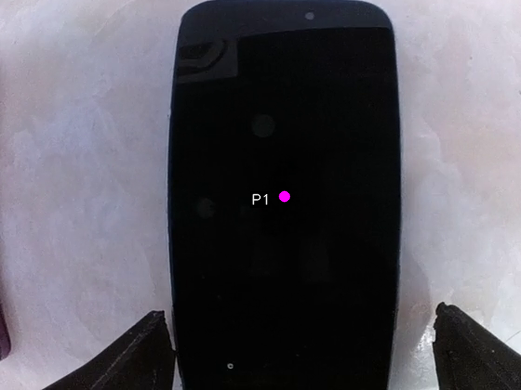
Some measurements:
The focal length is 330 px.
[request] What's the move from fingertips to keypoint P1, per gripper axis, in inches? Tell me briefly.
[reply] Roughly 0.2 inches left, 1.5 inches up and 0.8 inches forward.
